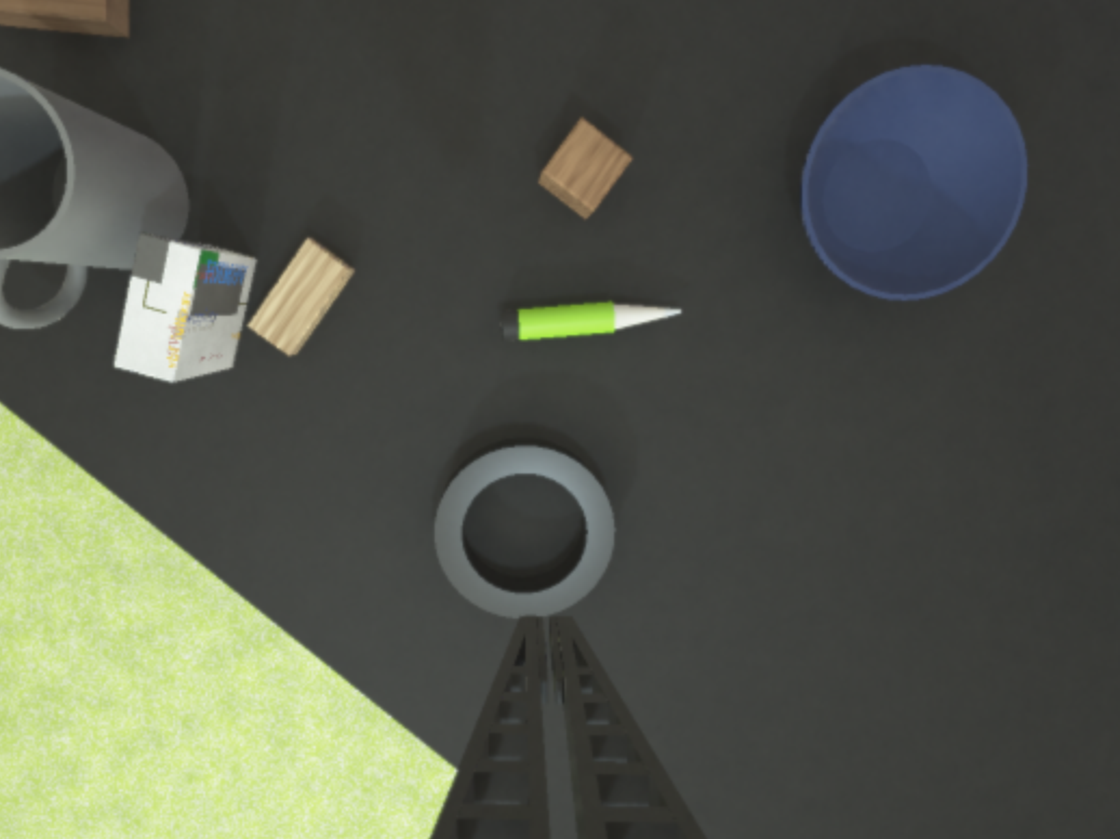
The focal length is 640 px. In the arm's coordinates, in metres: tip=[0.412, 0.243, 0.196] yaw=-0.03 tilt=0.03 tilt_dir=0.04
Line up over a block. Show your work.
Block: at (301, 297)
Where the gripper would land: (515, 425)
Offset right in the image ≈ -0.124 m
Offset up in the image ≈ 0.079 m
Image right, in the arm's axes = (cos(yaw), sin(yaw)) = (cos(-0.03), sin(-0.03)) = (1.000, -0.030)
Image up, in the arm's axes = (-sin(yaw), cos(yaw)) = (0.030, 1.000)
Move = offset right × image right + offset up × image up = -0.124 × (1.000, -0.030) + 0.079 × (0.030, 1.000) = (-0.122, 0.083) m
Goal = tip + move = (0.412, 0.243) + (-0.122, 0.083) = (0.290, 0.326) m
Length of the move = √((-0.122)² + 0.083²) = 0.148 m
Lined up to begin with (within 0.02 m)? 0.148 ≥ 0.02, so no
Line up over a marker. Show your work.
Marker: at (576, 318)
Where the gripper would land: (515, 425)
Offset right in the image ≈ 0.035 m
Offset up in the image ≈ 0.066 m
Image right, in the arm's axes = (cos(yaw), sin(yaw)) = (cos(-0.03), sin(-0.03)) = (1.000, -0.030)
Image up, in the arm's axes = (-sin(yaw), cos(yaw)) = (0.030, 1.000)
Move = offset right × image right + offset up × image up = 0.035 × (1.000, -0.030) + 0.066 × (0.030, 1.000) = (0.037, 0.065) m
Goal = tip + move = (0.412, 0.243) + (0.037, 0.065) = (0.449, 0.308) m
Length of the move = √(0.037² + 0.065²) = 0.075 m
Lined up to begin with (within 0.02 m)? 0.075 ≥ 0.02, so no
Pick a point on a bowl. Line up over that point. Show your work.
Bowl: at (913, 182)
Where the gripper would land: (515, 425)
Offset right in the image ≈ 0.233 m
Offset up in the image ≈ 0.145 m
Image right, in the arm's axes = (cos(yaw), sin(yaw)) = (cos(-0.03), sin(-0.03)) = (1.000, -0.030)
Image up, in the arm's axes = (-sin(yaw), cos(yaw)) = (0.030, 1.000)
Move = offset right × image right + offset up × image up = 0.233 × (1.000, -0.030) + 0.145 × (0.030, 1.000) = (0.237, 0.138) m
Goal = tip + move = (0.412, 0.243) + (0.237, 0.138) = (0.649, 0.381) m
Length of the move = √(0.237² + 0.138²) = 0.274 m
Lined up to begin with (within 0.02 m)? 0.274 ≥ 0.02, so no
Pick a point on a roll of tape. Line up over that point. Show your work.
Roll of tape: at (535, 587)
Where the gripper would land: (515, 425)
Offset right in the image ≈ 0.012 m
Offset up in the image ≈ -0.099 m
Image right, in the arm's axes = (cos(yaw), sin(yaw)) = (cos(-0.03), sin(-0.03)) = (1.000, -0.030)
Image up, in the arm's axes = (-sin(yaw), cos(yaw)) = (0.030, 1.000)
Move = offset right × image right + offset up × image up = 0.012 × (1.000, -0.030) + (-0.099) × (0.030, 1.000) = (0.009, -0.099) m
Goal = tip + move = (0.412, 0.243) + (0.009, -0.099) = (0.421, 0.144) m
Length of the move = √(0.009² + (-0.099)²) = 0.099 m
Lined up to begin with (within 0.02 m)? 0.099 ≥ 0.02, so no
